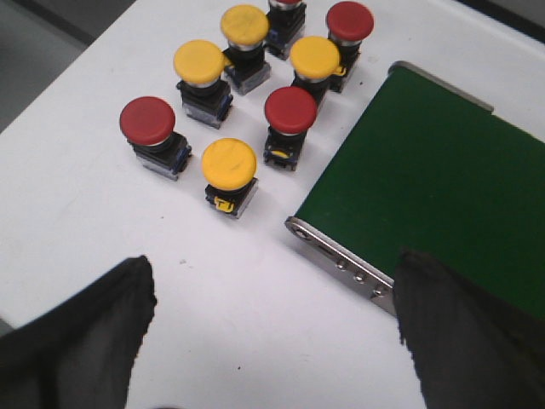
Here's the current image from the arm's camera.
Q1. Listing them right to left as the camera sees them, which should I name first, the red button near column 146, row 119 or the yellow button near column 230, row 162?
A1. the yellow button

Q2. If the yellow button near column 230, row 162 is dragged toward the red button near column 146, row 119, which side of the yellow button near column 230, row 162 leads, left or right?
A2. left

